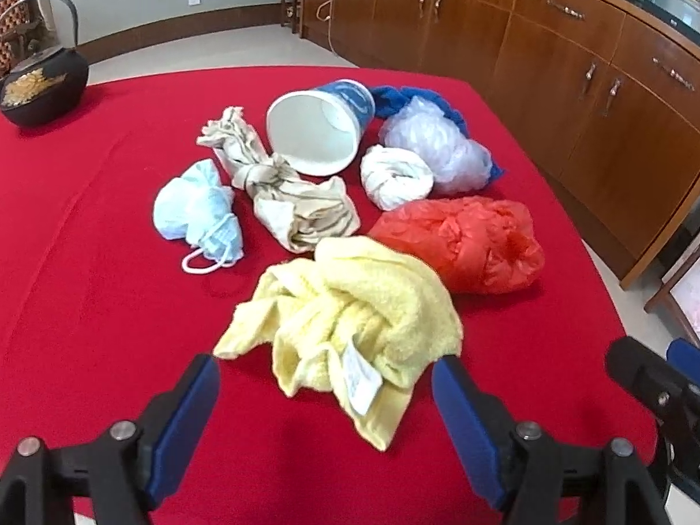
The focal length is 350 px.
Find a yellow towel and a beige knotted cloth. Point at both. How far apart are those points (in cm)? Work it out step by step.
Yellow towel: at (355, 325), depth ≈ 14.0 cm
Beige knotted cloth: at (285, 191), depth ≈ 22.8 cm
Difference across the image ≈ 8.2 cm
Depth difference = 22.8 - 14.0 = 8.8 cm
Total distance = sqrt(difference across the image^2 + depth difference^2) = sqrt(8.2^2 + 8.8^2) = 12.0 cm
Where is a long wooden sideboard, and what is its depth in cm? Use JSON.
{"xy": [563, 25], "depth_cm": 66.9}
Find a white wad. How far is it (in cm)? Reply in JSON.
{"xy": [395, 175], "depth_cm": 23.9}
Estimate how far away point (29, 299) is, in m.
0.18
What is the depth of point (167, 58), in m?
1.80
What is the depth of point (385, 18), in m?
1.32
